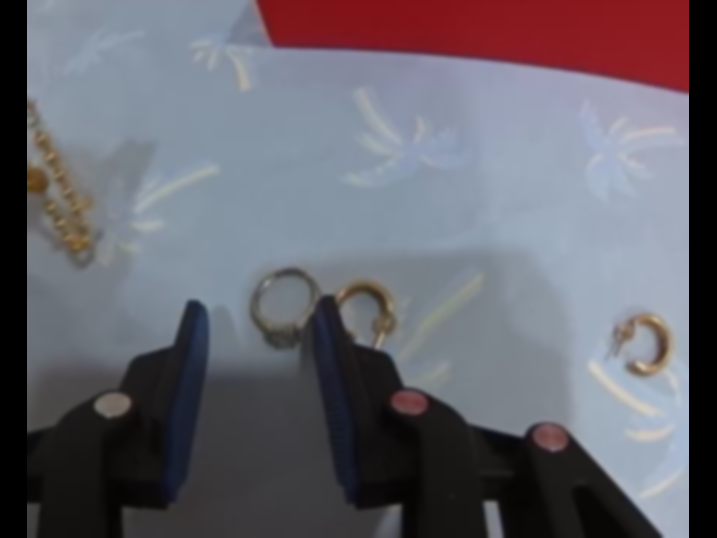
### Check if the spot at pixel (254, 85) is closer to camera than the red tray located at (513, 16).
no

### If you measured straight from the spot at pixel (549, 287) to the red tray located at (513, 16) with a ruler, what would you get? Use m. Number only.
0.099

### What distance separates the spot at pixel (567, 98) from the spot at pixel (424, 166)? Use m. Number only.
0.068

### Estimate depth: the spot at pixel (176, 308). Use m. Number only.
0.138

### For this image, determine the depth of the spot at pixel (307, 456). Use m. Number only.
0.116

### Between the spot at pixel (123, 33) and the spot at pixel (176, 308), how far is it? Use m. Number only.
0.182

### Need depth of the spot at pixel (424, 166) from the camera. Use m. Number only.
0.154

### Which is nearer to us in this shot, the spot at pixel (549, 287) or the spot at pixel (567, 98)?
spot at pixel (549, 287)

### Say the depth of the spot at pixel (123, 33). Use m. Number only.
0.218

